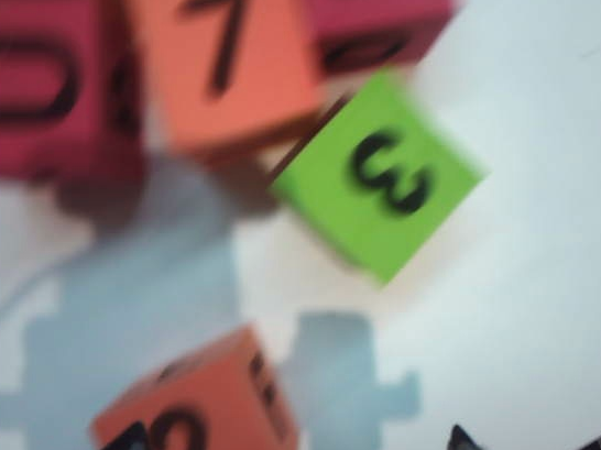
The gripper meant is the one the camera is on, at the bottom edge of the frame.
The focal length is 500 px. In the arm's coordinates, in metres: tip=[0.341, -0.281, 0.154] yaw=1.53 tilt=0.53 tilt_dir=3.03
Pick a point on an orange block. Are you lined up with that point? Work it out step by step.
Orange block: pixel (231, 70)
Spot straight below the gripper: (311, 338)
Gap right in the image ≈ -0.026 m
Gap up in the image ≈ 0.093 m
Image right, in the arm's axes = (cos(yaw), sin(yaw)) = (cos(1.53), sin(1.53)) = (0.041, 0.999)
Image up, in the arm's axes = (-sin(yaw), cos(yaw)) = (-0.999, 0.041)
Move = gap right × image right + gap up × image up = -0.026 × (0.041, 0.999) + 0.093 × (-0.999, 0.041) = (-0.094, -0.022) m
New position = tip + move = (0.341, -0.281) + (-0.094, -0.022) = (0.247, -0.303) m
Length of the move = √((-0.094)² + (-0.022)²) = 0.097 m
Lined up (within 0.02 m)? 0.097 ≥ 0.02, so no
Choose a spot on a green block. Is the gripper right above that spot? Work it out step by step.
Green block: pixel (375, 180)
Spot straight below the gripper: (311, 338)
Gap right in the image ≈ 0.021 m
Gap up in the image ≈ 0.061 m
Image right, in the arm's axes = (cos(yaw), sin(yaw)) = (cos(1.53), sin(1.53)) = (0.041, 0.999)
Image up, in the arm's axes = (-sin(yaw), cos(yaw)) = (-0.999, 0.041)
Move = gap right × image right + gap up × image up = 0.021 × (0.041, 0.999) + 0.061 × (-0.999, 0.041) = (-0.060, 0.023) m
New position = tip + move = (0.341, -0.281) + (-0.060, 0.023) = (0.281, -0.258) m
Length of the move = √((-0.060)² + 0.023²) = 0.064 m
Lined up (within 0.02 m)? 0.064 ≥ 0.02, so no
